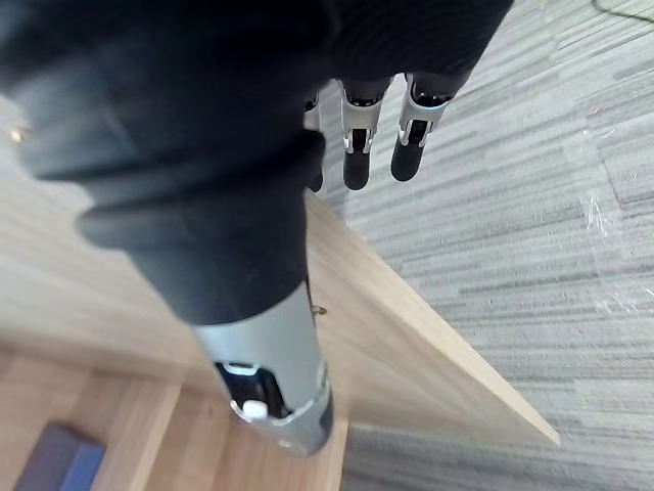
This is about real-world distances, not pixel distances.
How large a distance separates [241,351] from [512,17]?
1.423 metres

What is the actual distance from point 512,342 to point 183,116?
0.717m

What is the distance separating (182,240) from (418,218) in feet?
2.943

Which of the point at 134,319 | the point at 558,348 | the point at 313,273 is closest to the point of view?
the point at 313,273

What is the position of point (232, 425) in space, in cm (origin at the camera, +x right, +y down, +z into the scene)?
(-21.2, 41.9, 77.4)

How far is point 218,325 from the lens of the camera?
0.062m

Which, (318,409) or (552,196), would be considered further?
(552,196)

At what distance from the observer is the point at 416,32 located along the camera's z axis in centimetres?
6.4

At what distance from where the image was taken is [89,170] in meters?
0.049

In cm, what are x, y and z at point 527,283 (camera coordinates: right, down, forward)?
(43.5, 5.5, 64.0)

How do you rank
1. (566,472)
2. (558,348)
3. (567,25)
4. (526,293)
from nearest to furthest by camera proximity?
(566,472), (558,348), (526,293), (567,25)

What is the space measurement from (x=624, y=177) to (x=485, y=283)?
13.37 inches

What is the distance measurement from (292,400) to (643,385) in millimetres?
674

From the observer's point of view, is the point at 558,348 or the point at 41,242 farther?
the point at 558,348

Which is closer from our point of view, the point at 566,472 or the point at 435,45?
the point at 435,45

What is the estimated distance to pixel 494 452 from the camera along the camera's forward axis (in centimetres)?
54.8

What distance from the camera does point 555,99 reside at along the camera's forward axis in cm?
79.2

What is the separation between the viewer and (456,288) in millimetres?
725

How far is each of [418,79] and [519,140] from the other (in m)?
0.870

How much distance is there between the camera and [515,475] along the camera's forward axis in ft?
1.695

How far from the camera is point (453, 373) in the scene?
0.157 meters

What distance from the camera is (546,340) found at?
0.576m

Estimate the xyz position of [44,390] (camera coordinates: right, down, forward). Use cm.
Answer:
(-48.7, 23.8, 54.8)
